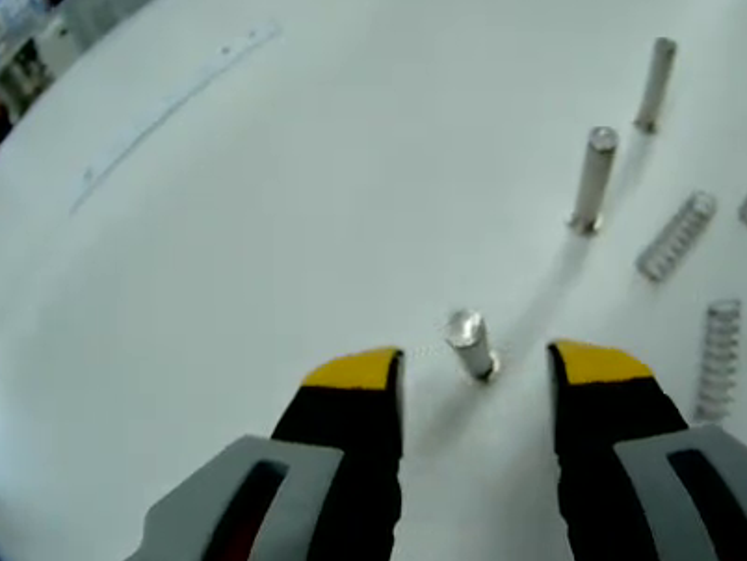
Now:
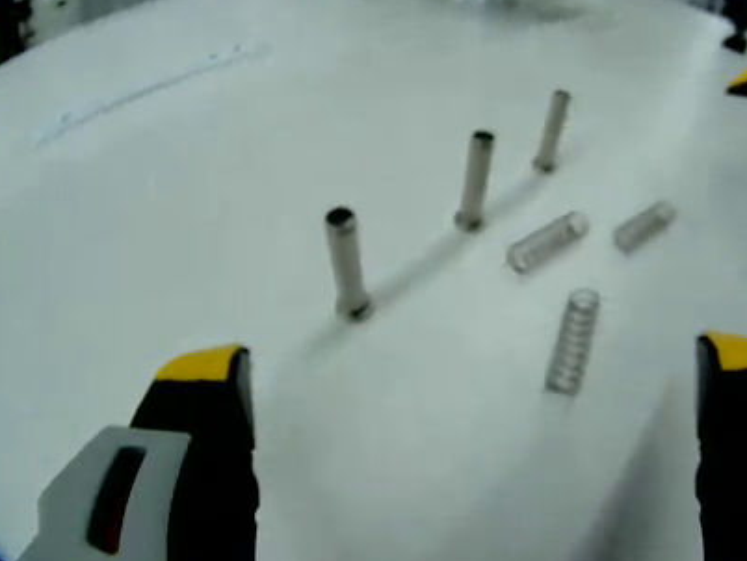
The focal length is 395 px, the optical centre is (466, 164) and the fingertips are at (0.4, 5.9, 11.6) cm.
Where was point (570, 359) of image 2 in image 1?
[718, 379]
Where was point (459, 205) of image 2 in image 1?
[573, 208]
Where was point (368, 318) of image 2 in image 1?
[500, 377]
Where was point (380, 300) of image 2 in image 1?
[509, 351]
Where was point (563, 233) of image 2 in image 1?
[692, 221]
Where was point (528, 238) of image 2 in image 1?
[658, 239]
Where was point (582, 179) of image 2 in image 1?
[689, 138]
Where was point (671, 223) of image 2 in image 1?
out of view
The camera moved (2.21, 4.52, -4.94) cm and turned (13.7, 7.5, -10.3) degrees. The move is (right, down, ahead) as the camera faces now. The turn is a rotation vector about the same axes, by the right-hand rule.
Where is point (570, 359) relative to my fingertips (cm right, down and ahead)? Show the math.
Match in image 1: (718, 379)
Lens distortion: too large to triangulate
Depth by eye ≈ 15.6 cm
Right of the camera ≈ 4.6 cm
Down from the camera ≈ 8.7 cm
Offset = (right, down, depth) − fingertips = (4.6, 8.7, 15.6) − (0.4, 5.9, 11.6) = (4.2, 2.8, 4.0) cm
Would closing now pinch that exact spot? no
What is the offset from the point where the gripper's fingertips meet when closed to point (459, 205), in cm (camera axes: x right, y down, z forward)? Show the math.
Match in image 1: (573, 208)
Lens distortion: small
Without the rotation = (573, 208) rotated by (-13.7, -7.5, 10.3) degrees = (505, 320)
Disparity in y = 320 − 205 = 115 px
Pixels from centre = 320 − 164 = 156 px
Depth = (focal length × move down − pixels from centre × move ahead) ÷ disparity = (395 × 4.52 − 156 × (-4.94)) ÷ 115 = (1785.4 − (-770.64)) ÷ 115 = 2556.04 ÷ 115 = 22.2 cm
Right of the camera = (x − centre x) × depth ÷ focal length = (459 − 466) × 22.2 ÷ 395 = -0.4 cm
Down from the camera = (y − centre y) × depth ÷ focal length = (205 − 164) × 22.2 ÷ 395 = 2.3 cm
Offset = (right, down, depth) − fingertips = (-0.4, 2.3, 22.2) − (0.4, 5.9, 11.6) = (-0.8, -3.6, 10.6) cm
Would closing now pinch that exact spot? no
